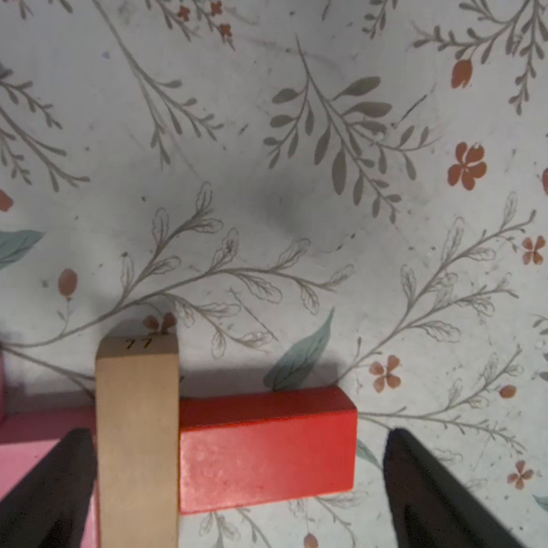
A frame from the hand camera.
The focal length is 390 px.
> If the photo is trimmed a little at a time from the bottom, which of the red block at (266, 448) or the tan block at (135, 363) gets cut off first?
The red block
> To make the red block at (266, 448) bump the tan block at (135, 363) by a sideways shove, should the shove go leftward or rightward, as the camera sees it?
Leftward
> Moving rightward in the image from the tan block at (135, 363), is the gripper heading away from or toward the red block at (266, 448)?
Toward
> Cropping slivers off the image's lower edge, which object is lost sooner, the tan block at (135, 363) or the red block at (266, 448)?
The red block
